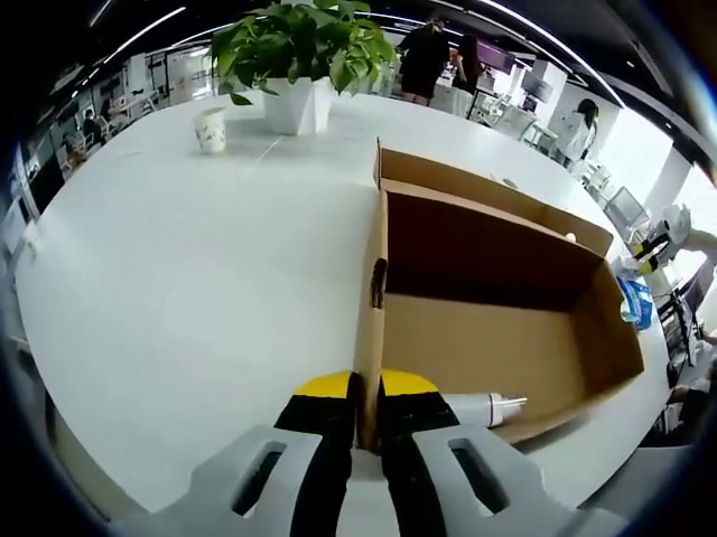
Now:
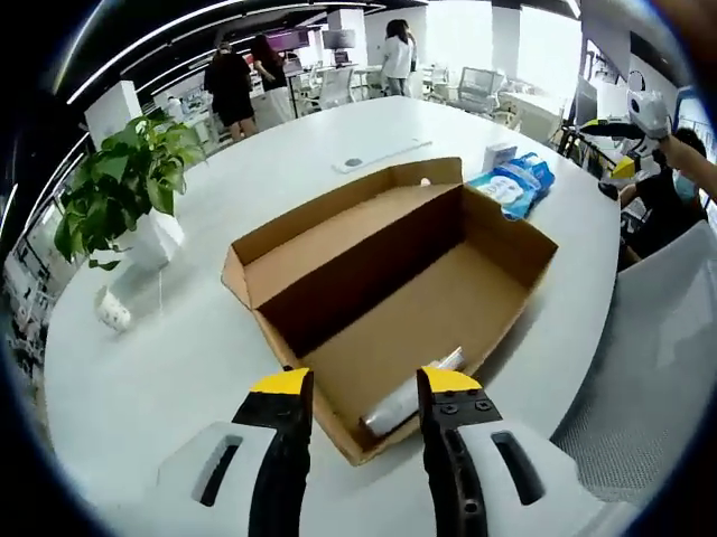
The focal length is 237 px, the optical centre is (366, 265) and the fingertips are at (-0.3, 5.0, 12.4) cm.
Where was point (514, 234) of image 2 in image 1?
[618, 335]
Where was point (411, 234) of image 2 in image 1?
[539, 263]
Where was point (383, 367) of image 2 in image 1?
[443, 358]
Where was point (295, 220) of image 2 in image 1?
[444, 177]
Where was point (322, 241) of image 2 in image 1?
[463, 202]
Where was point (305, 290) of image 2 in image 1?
[431, 220]
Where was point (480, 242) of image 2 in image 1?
[581, 325]
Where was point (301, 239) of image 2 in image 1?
[441, 194]
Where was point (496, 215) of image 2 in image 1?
[615, 308]
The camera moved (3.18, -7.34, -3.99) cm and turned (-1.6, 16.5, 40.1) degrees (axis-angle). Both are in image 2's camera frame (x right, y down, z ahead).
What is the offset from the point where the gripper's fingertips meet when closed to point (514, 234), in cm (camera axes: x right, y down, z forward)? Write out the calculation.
Match in image 1: (618, 335)
Lens distortion: too large to triangulate
Depth by eye ~ 25.3 cm
Right of the camera ~ 18.6 cm
Down from the camera ~ -3.9 cm
Offset = (right, down, depth) - fingertips = (18.6, -3.9, 25.3) - (-0.3, 5.0, 12.4) = (18.9, -8.9, 12.9) cm
Would the fingertips close on that exact spot? no
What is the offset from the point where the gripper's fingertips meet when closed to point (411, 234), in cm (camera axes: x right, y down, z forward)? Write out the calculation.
Match in image 1: (539, 263)
Lens distortion: too large to triangulate
Depth by eye ~ 27.3 cm
Right of the camera ~ 5.3 cm
Down from the camera ~ -3.7 cm
Offset = (right, down, depth) - fingertips = (5.3, -3.7, 27.3) - (-0.3, 5.0, 12.4) = (5.6, -8.7, 14.9) cm
Would the fingertips close on that exact spot? no
